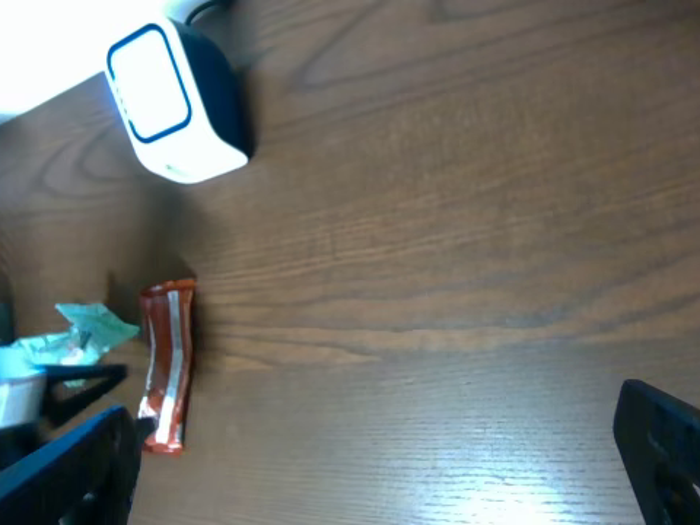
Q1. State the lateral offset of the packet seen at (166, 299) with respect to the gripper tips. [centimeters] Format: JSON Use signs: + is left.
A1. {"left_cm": 19.3}

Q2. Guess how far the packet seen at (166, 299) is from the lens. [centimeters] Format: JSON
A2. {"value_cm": 46.2}

